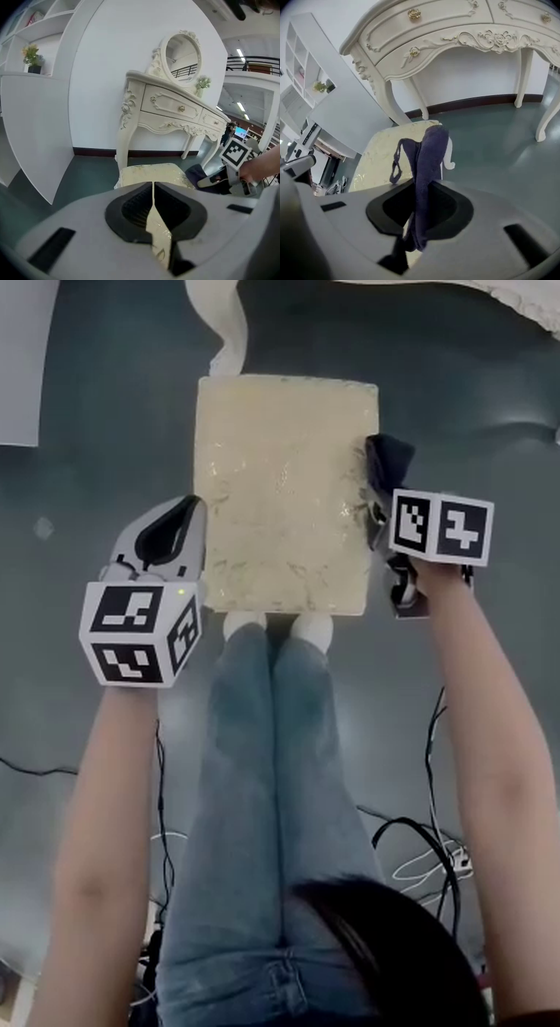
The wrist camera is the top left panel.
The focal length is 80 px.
(1) Camera-to-white dressing table at [167, 103] range? Tell me briefly.
Solution: Approximately 13.9in.
(2) Of the point at [182, 117] and the point at [97, 196], which sits deeper in the scene? Tell me briefly.
Solution: The point at [182, 117] is the more distant one.
(3) What is the distance between the camera and the point at [100, 138]? Tell me briefly.
Solution: The camera is 33.0in from the point at [100, 138].
(4) Farther one, the point at [101, 108] or the point at [115, 148]? Tell me briefly.
Solution: The point at [115, 148] lies farther out.
